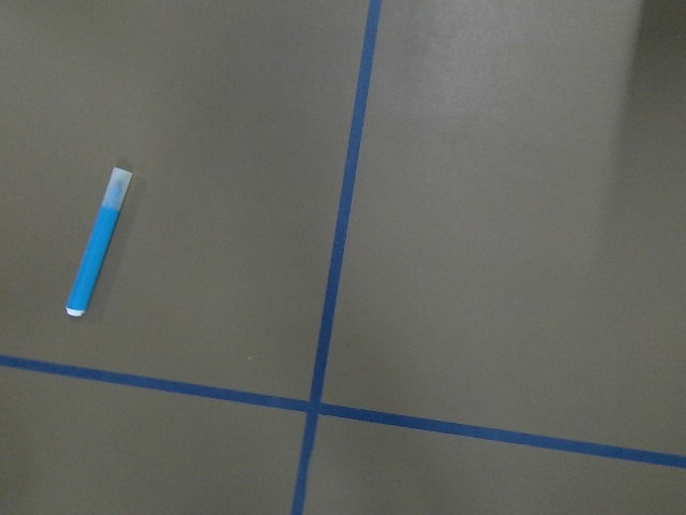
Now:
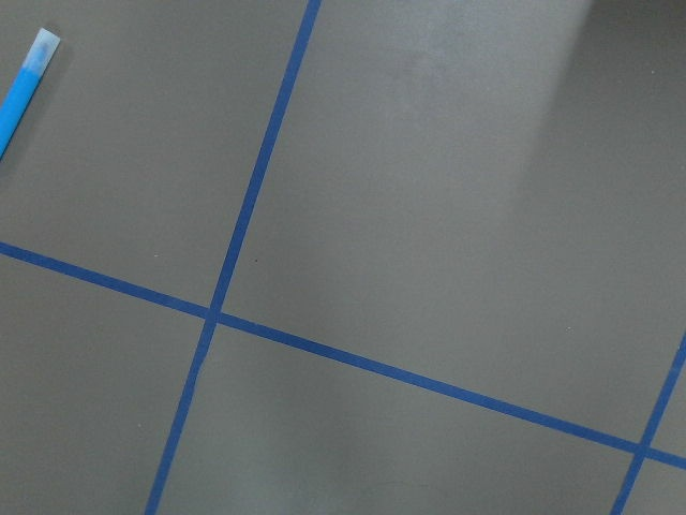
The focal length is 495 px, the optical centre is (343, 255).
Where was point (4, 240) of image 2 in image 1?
[106, 368]
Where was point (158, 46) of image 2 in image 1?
[222, 159]
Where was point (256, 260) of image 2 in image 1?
[348, 346]
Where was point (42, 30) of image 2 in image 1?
[115, 169]
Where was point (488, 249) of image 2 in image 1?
[583, 295]
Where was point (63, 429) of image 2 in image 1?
out of view
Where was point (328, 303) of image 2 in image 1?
[427, 377]
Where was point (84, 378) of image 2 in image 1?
[199, 490]
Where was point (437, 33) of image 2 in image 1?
[488, 92]
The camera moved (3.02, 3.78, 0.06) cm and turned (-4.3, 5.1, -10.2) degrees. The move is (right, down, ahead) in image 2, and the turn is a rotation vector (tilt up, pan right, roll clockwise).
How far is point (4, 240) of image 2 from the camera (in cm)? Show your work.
Same point in image 1: (106, 368)
Lens distortion: small
Without the rotation = (106, 368) rotated by (4.3, -5.1, 10.2) degrees = (39, 285)
Shift in y = 285 - 240 = 45 px
Pixels from centre = 285 - 255 = 30 px
Depth = (focal length × move down - pixels from centre × move ahead) / shift = (495 × 3.78 - 30 × 0.06) / 45 = (1871.1 - 1.8) / 45 = 1869.3 / 45 = 41.5 cm
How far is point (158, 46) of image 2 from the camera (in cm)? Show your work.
Same point in image 1: (222, 159)
Lens distortion: small
Without the rotation = (222, 159) rotated by (4.3, -5.1, 10.2) degrees = (195, 92)
Shift in y = 92 - 46 = 46 px
Pixels from centre = 92 - 255 = -163 px
Depth = (focal length × move down - pixels from centre × move ahead) / shift = (495 × 3.78 - (-163) × 0.06) / 46 = (1871.1 - (-9.78)) / 46 = 1880.88 / 46 = 40.9 cm
